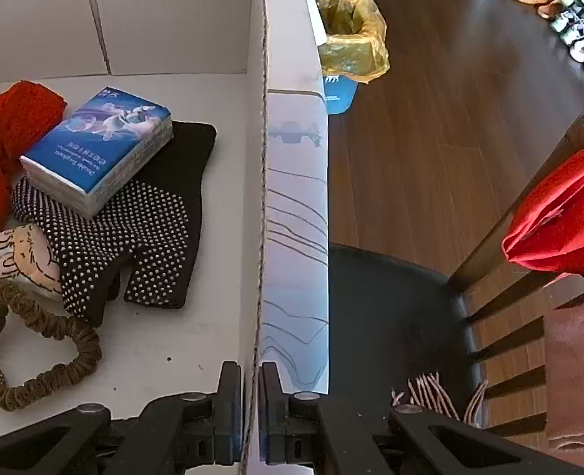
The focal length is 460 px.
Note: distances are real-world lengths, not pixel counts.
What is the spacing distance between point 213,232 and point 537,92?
1687 mm

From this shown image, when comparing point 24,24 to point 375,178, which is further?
point 375,178

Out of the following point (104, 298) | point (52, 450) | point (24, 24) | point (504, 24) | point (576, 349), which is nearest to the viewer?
point (52, 450)

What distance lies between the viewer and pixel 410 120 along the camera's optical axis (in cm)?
133.1

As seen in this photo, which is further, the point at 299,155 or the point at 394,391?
the point at 394,391

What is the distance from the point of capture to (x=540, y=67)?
63.56 inches

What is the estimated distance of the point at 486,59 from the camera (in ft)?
5.14

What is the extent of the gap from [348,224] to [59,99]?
0.91 m

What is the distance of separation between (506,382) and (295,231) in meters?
0.49

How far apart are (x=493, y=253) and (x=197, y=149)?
40.9 centimetres

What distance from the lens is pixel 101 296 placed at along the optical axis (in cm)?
19.8

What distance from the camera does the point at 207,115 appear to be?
0.946ft

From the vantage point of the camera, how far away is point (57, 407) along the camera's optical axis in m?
0.19

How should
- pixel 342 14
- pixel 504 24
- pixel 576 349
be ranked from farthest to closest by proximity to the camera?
1. pixel 504 24
2. pixel 342 14
3. pixel 576 349

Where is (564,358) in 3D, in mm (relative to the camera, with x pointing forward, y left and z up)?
(369, -255, -107)

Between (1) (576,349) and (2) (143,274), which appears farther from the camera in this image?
(1) (576,349)

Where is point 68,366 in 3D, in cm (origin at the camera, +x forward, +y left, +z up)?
(19.6, 10.4, -6.0)

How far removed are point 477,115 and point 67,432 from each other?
1.53 metres

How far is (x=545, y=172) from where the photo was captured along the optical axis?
41.7cm

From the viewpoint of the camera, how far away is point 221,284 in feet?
0.77

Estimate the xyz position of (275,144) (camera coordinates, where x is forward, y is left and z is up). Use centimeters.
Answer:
(15.1, 0.5, 3.0)

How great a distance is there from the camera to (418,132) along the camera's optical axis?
1312 millimetres

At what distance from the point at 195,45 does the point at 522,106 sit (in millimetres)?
1503
